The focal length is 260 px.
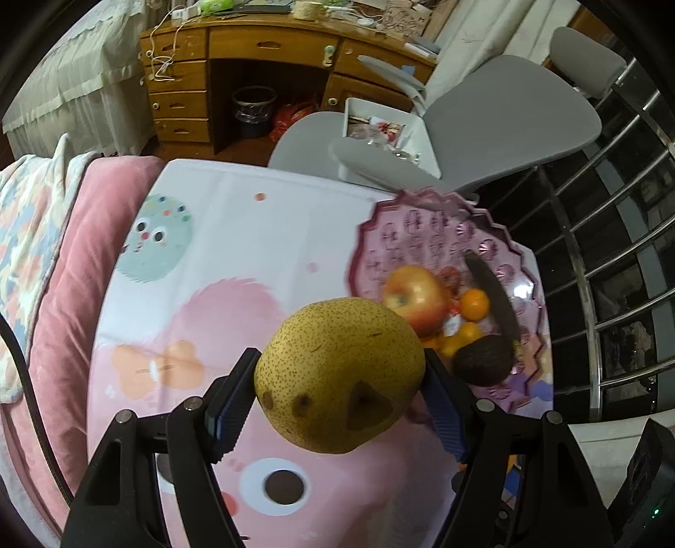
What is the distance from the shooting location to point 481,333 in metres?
0.269

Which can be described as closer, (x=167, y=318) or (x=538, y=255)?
(x=167, y=318)

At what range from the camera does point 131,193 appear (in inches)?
15.67

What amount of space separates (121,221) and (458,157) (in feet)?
2.411

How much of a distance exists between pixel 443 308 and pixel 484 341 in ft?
0.227

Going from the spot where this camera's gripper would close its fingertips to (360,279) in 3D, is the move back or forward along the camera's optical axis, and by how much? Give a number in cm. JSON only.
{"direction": "forward", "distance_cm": 8.3}

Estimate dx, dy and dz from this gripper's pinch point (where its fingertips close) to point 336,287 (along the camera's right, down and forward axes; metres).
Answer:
(0.000, -0.033, 0.148)

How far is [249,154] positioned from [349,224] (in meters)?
1.113

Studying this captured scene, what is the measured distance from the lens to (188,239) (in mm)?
255

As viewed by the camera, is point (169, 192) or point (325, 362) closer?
point (325, 362)

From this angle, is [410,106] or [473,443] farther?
[410,106]

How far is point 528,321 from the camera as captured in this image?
269mm

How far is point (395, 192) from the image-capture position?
0.353 metres

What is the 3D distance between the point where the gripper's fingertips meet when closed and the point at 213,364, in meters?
0.150

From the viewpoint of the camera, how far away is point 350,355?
0.269 feet

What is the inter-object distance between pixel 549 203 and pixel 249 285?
0.700 m

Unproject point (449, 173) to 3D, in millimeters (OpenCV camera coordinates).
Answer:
(253, -253, 504)

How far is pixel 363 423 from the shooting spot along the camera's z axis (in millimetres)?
88

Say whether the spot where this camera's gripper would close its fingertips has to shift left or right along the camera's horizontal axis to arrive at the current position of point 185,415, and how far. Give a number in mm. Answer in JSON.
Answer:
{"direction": "left", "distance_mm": 47}

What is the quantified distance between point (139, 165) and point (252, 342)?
20.53 inches

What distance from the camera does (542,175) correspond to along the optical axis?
487 mm

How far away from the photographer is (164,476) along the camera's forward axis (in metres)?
0.148

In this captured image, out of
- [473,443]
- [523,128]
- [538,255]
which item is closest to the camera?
[473,443]

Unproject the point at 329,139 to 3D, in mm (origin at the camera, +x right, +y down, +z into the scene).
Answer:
(-19, -414, 653)

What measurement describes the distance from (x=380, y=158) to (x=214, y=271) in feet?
0.888

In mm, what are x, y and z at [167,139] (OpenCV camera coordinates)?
(-854, -739, 952)

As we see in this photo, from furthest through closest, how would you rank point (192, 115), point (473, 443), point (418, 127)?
point (192, 115)
point (418, 127)
point (473, 443)
